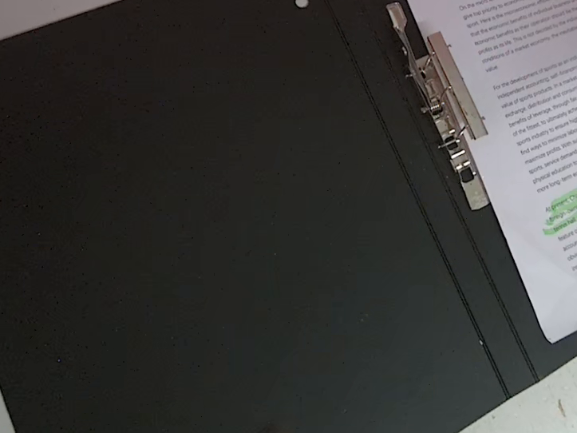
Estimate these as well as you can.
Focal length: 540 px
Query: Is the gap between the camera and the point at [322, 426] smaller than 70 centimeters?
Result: yep
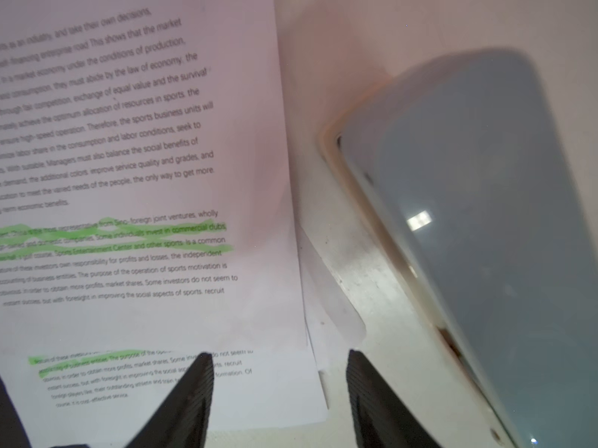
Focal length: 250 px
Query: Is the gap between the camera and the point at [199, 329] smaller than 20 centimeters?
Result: yep
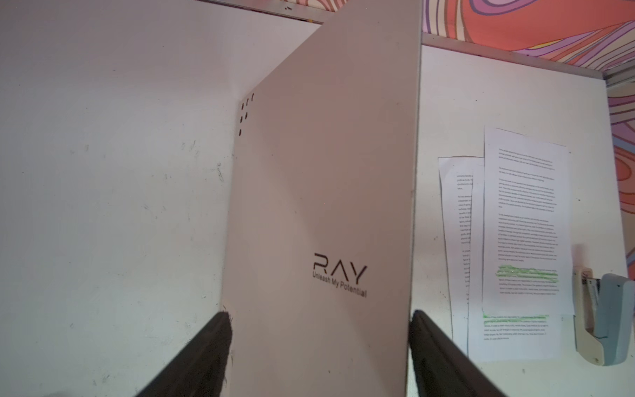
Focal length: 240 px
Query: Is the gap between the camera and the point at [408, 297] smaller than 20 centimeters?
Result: yep
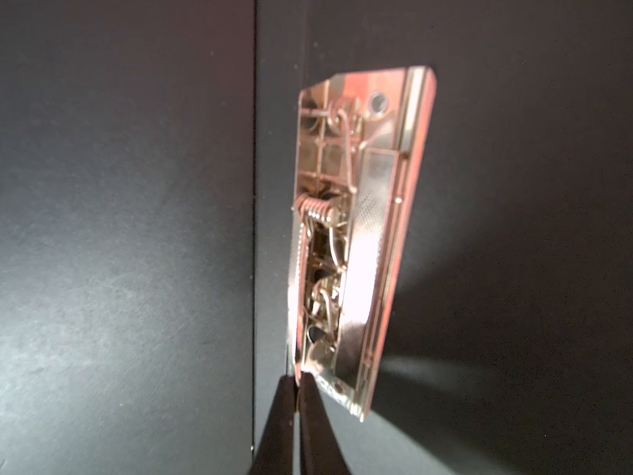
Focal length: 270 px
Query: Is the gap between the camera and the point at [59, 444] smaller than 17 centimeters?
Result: yep
